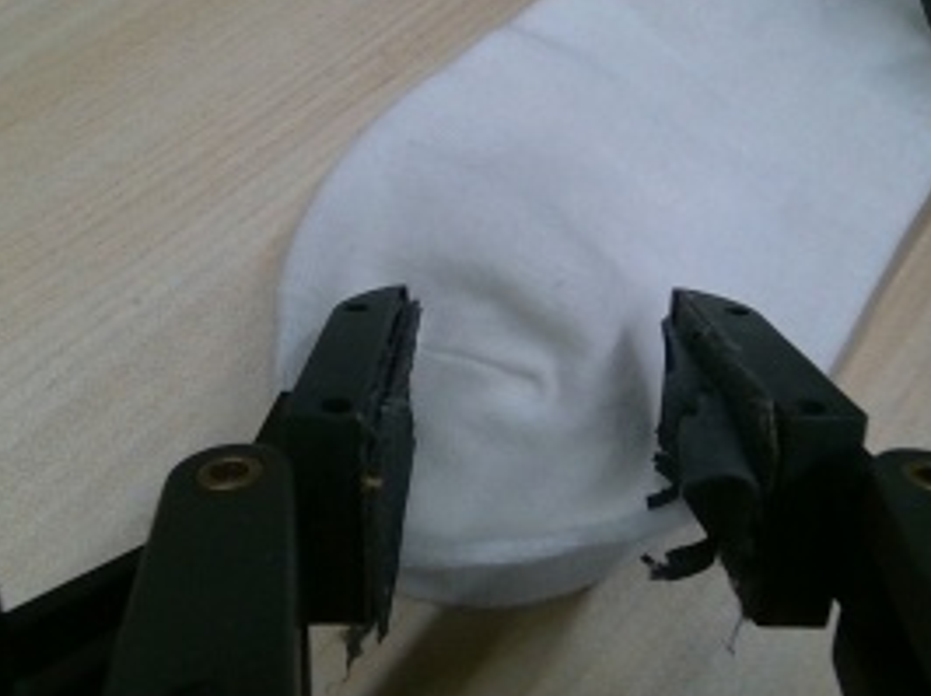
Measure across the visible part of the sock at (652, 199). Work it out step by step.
True size ≈ 7.9 cm
Endpoints: (484, 39), (831, 370)
Size in the image = √((831 - 484)² + (370 - 39)²) = 480 px
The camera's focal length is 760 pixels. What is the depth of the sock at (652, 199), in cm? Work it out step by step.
Distance from the camera = focal length · true size / size in the image = 760 · 7.9 / 480 = 12.5 cm
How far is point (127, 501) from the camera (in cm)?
10.6
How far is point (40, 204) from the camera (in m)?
0.123
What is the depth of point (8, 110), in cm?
12.9
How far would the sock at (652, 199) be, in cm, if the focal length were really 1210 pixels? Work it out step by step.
Distance from the camera = focal length · true size / size in the image = 1210 · 7.9 / 480 = 19.9 cm
